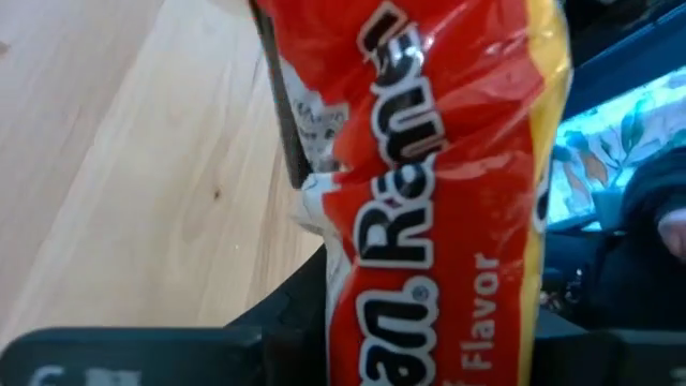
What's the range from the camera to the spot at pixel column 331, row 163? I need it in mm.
About 64 mm.
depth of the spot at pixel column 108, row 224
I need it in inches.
6.6 in, roughly.
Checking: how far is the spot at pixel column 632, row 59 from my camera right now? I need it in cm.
About 207.7 cm.
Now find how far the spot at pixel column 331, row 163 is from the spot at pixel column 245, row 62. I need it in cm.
21.4 cm or so.
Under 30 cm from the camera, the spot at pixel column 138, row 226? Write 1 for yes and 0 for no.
1
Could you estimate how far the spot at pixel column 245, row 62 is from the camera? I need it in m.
Estimated at 0.246 m.
